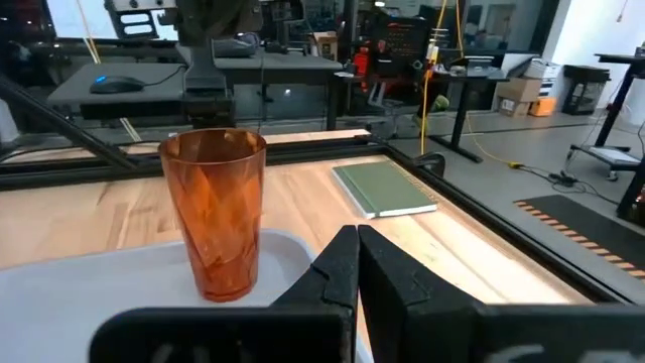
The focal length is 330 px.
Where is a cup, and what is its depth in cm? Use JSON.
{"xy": [225, 198], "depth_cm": 27.2}
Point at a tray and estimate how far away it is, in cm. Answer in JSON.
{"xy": [63, 293], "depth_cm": 32.2}
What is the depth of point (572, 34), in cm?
453.3
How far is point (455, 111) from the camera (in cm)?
426.8
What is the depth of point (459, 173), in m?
2.90
